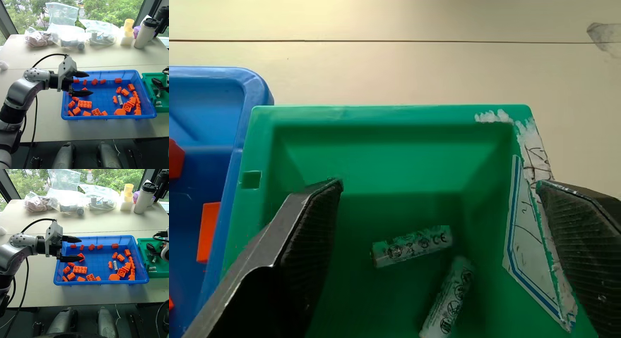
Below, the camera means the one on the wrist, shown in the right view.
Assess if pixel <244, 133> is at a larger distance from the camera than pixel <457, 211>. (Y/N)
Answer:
N
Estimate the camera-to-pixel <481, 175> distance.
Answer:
148 millimeters
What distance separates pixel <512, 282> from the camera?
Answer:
119 millimeters
